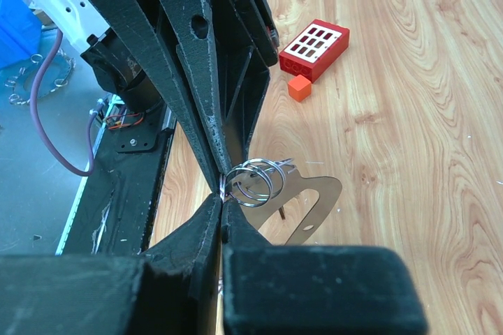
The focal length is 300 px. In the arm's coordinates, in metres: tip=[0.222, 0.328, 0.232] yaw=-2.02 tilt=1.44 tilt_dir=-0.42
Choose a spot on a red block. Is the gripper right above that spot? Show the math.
Red block: pixel (311, 52)
Spot straight below the gripper: (269, 285)
Offset right in the picture: about 0.086 m
Offset up in the picture: about 0.321 m
Picture right, in the arm's axes = (cos(yaw), sin(yaw)) = (cos(-2.02), sin(-2.02)) = (-0.434, -0.901)
Picture up, in the arm's axes = (-sin(yaw), cos(yaw)) = (0.901, -0.434)
Move = offset right * picture right + offset up * picture up = 0.086 * (-0.434, -0.901) + 0.321 * (0.901, -0.434) = (0.252, -0.217) m
Goal = tip + move = (0.222, 0.328) + (0.252, -0.217) = (0.474, 0.111) m
Distance to move = sqrt(0.252^2 + (-0.217)^2) = 0.333 m
Lined up (within 0.02 m)? 0.333 >= 0.02, so no
